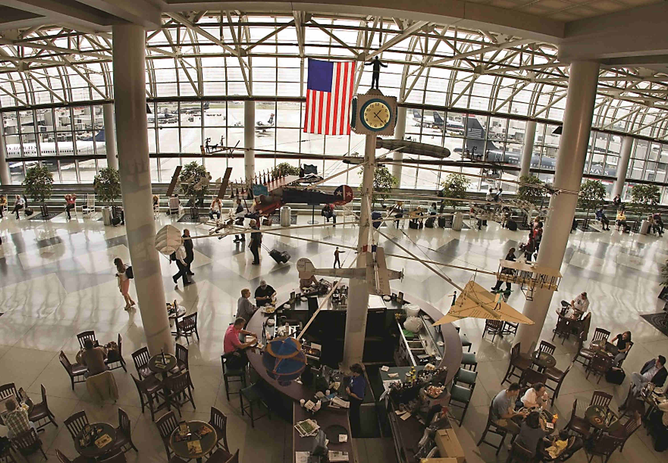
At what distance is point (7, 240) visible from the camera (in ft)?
52.5

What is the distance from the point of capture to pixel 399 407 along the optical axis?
23.7ft

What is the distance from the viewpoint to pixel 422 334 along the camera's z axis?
9.49 meters

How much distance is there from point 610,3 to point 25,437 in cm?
1186

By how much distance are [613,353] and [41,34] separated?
78.1ft

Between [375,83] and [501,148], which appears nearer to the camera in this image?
[375,83]

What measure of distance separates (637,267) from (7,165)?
31856 millimetres

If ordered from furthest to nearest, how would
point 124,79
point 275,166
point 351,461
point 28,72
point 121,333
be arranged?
point 28,72 > point 275,166 > point 121,333 > point 124,79 > point 351,461

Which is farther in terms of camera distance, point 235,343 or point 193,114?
point 193,114

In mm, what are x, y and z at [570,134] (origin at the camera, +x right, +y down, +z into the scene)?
(5074, -2093, 8766)

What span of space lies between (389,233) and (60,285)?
1237cm

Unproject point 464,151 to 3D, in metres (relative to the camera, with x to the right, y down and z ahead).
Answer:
(4.20, -2.57, 13.13)

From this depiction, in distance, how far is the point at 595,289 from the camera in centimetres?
1428

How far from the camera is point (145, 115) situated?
7.82 metres

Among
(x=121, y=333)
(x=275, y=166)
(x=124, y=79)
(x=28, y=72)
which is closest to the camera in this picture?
(x=124, y=79)

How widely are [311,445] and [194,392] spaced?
10.6 ft

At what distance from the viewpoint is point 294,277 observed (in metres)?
13.7

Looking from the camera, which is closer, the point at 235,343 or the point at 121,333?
the point at 235,343

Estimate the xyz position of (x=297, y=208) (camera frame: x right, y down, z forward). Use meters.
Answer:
(-1.88, -1.17, 20.98)

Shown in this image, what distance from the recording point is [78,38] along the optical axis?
61.7 feet

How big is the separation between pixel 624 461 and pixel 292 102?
1924cm

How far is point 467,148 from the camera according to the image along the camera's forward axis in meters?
22.9

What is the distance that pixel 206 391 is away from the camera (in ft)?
27.7
